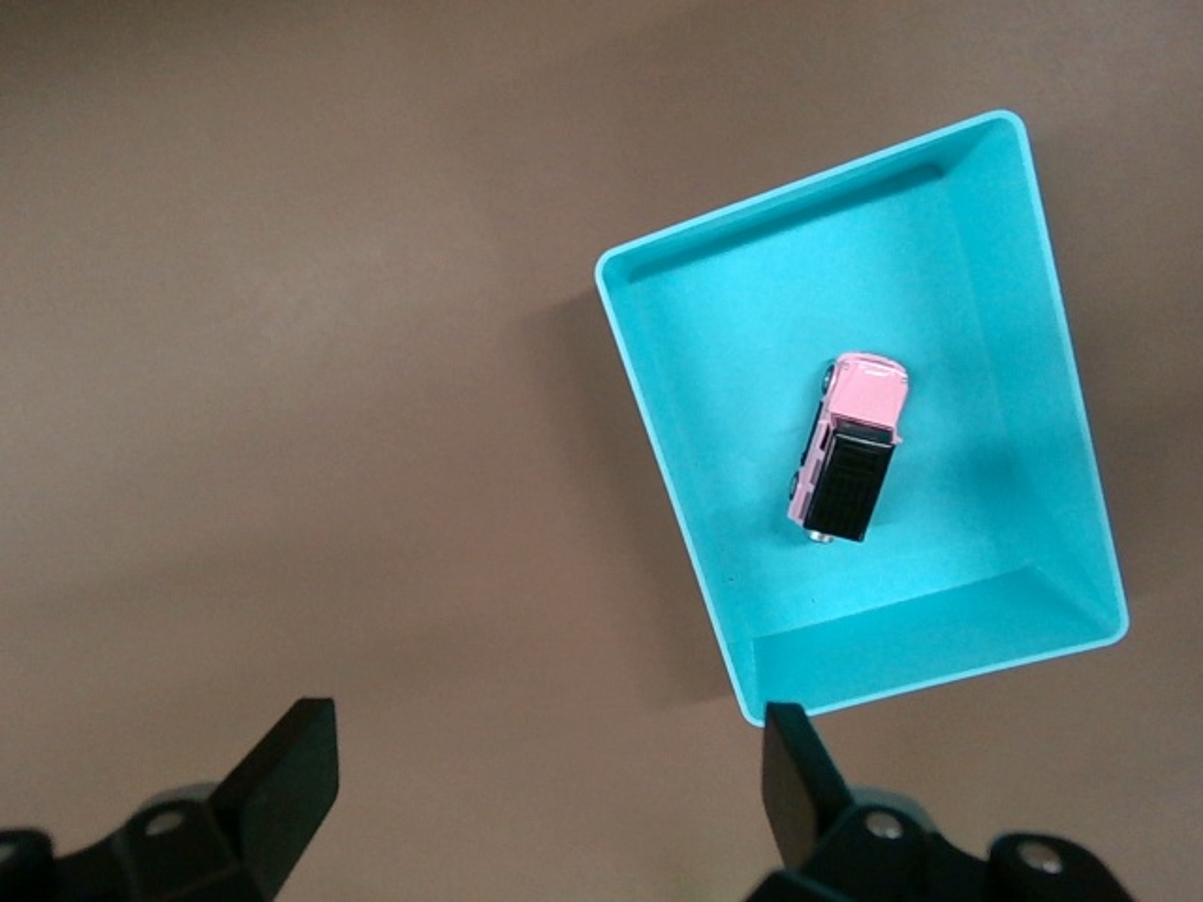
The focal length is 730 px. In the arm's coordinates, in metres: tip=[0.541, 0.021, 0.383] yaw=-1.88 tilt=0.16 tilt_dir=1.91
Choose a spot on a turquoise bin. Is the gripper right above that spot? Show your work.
Turquoise bin: pixel (662, 436)
Going straight down, the gripper lands at: (650, 425)
Error right in the picture ≈ 0.012 m
Error up in the picture ≈ 0.005 m
Picture right, in the arm's axes = (cos(yaw), sin(yaw)) = (cos(-1.88), sin(-1.88)) = (-0.304, -0.953)
Picture up, in the arm's axes = (-sin(yaw), cos(yaw)) = (0.953, -0.304)
Move = error right × picture right + error up × picture up = 0.012 × (-0.304, -0.953) + 0.005 × (0.953, -0.304) = (0.001, -0.013) m
New position = tip + move = (0.541, 0.021) + (0.001, -0.013) = (0.542, 0.008) m
Length of the move = √(0.001² + (-0.013)²) = 0.013 m
Lined up (within 0.02 m)? 0.013 < 0.02, so yes
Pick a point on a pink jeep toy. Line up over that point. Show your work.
Pink jeep toy: pixel (850, 448)
Going straight down, the gripper lands at: (650, 425)
Error right in the picture ≈ 0.136 m
Error up in the picture ≈ -0.007 m
Picture right, in the arm's axes = (cos(yaw), sin(yaw)) = (cos(-1.88), sin(-1.88)) = (-0.304, -0.953)
Picture up, in the arm's axes = (-sin(yaw), cos(yaw)) = (0.953, -0.304)
Move = error right × picture right + error up × picture up = 0.136 × (-0.304, -0.953) + (-0.007) × (0.953, -0.304) = (-0.048, -0.127) m
New position = tip + move = (0.541, 0.021) + (-0.048, -0.127) = (0.493, -0.106) m
Length of the move = √((-0.048)² + (-0.127)²) = 0.136 m
Lined up already (within 0.02 m)? 0.136 ≥ 0.02, so no
